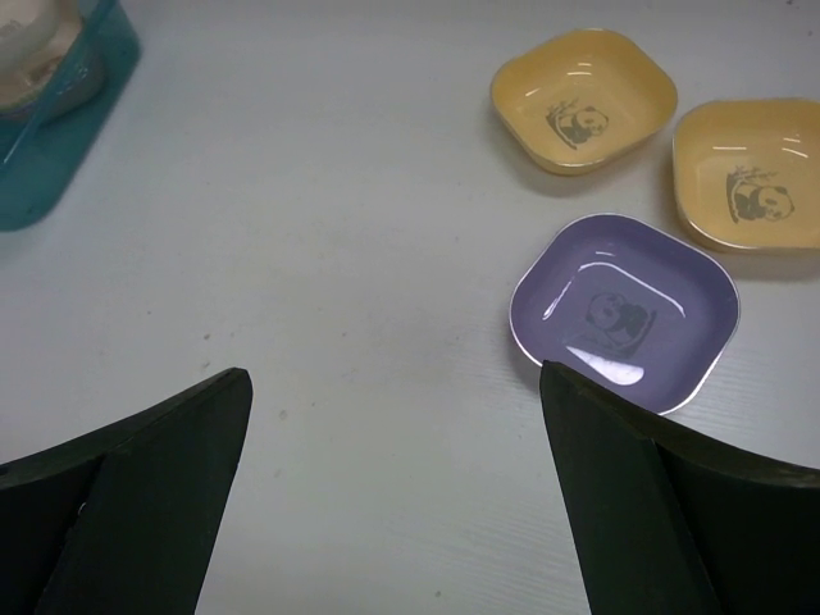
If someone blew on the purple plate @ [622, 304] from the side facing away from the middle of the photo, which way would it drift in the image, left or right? left
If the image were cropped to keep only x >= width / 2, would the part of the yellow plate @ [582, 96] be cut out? no
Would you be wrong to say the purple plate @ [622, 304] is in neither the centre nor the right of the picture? yes
